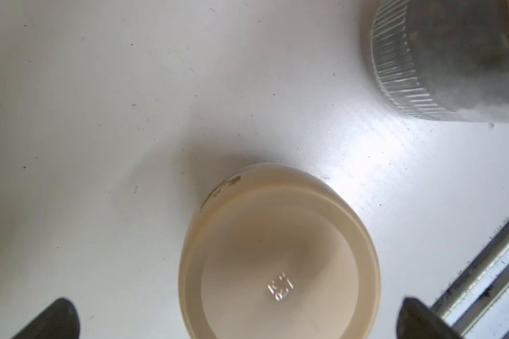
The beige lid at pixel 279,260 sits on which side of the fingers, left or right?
right
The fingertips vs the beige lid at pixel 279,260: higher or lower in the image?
Lower.
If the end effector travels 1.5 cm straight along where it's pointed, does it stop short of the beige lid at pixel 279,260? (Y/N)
Y.
